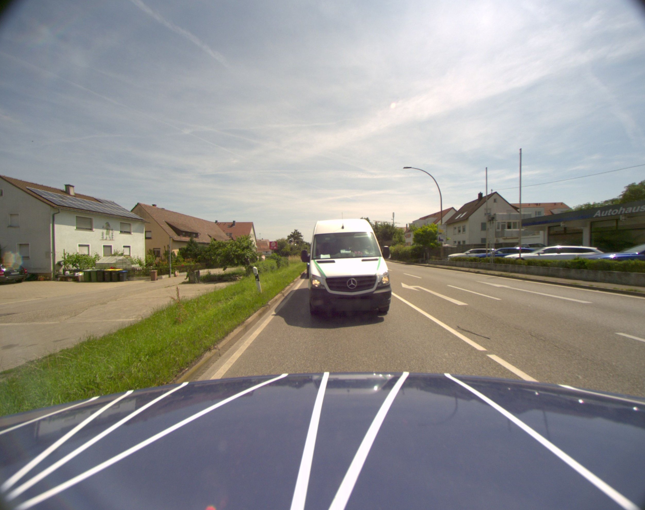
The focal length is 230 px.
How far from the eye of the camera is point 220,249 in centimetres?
1891

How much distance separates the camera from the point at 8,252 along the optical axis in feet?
70.5

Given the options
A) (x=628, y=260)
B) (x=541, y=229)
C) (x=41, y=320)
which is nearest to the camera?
(x=41, y=320)

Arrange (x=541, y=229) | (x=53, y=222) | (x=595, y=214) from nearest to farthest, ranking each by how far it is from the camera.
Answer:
(x=595, y=214)
(x=53, y=222)
(x=541, y=229)

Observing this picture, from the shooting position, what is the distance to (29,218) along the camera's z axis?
70.3 ft

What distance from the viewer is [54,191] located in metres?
24.9

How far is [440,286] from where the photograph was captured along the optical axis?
10.6 metres

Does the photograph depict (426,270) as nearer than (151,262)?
Yes

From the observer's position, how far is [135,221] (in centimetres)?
3053

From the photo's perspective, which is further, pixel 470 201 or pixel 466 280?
pixel 470 201

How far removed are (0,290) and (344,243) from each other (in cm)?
2542

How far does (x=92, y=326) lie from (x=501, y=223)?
50.0 m

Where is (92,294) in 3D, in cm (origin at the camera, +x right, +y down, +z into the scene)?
(-1444, 249, 1512)

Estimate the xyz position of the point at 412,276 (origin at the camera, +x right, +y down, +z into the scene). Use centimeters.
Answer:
(568, 136, 1467)

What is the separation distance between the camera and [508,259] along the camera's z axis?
50.4 feet

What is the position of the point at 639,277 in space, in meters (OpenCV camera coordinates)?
(10.98, 0.76, 7.89)

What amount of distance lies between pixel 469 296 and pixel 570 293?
369 centimetres

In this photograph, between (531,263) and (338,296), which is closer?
(338,296)

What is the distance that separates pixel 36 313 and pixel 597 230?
3763cm

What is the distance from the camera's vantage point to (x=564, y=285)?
920 centimetres

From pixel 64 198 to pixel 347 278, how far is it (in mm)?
33152

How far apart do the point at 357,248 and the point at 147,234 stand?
42258mm

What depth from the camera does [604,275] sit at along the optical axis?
8684 millimetres
